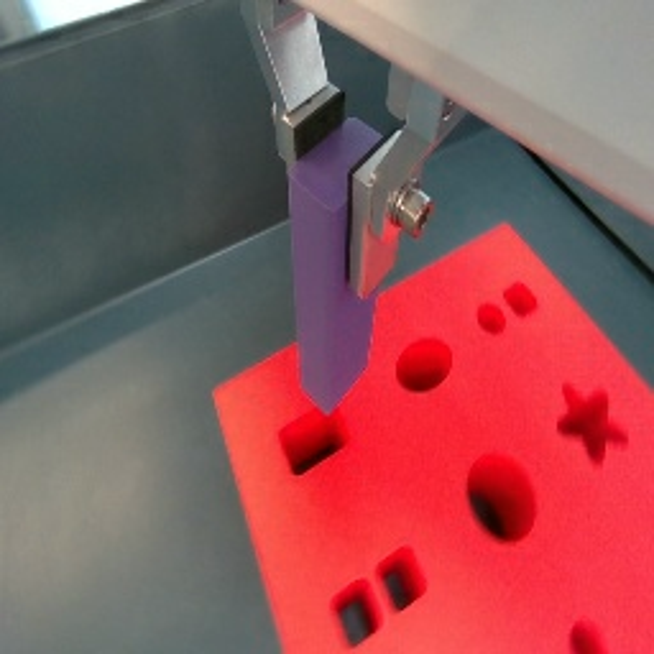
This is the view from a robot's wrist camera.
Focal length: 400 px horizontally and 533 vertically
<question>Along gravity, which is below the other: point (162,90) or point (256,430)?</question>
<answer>Point (256,430)</answer>
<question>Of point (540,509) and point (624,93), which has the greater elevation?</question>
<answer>Point (624,93)</answer>
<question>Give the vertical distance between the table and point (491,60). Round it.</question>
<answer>22cm</answer>
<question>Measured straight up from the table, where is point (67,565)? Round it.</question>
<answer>0cm</answer>
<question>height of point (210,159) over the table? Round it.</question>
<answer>6cm</answer>
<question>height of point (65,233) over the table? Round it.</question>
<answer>5cm</answer>
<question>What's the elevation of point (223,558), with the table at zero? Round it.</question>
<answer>0cm</answer>
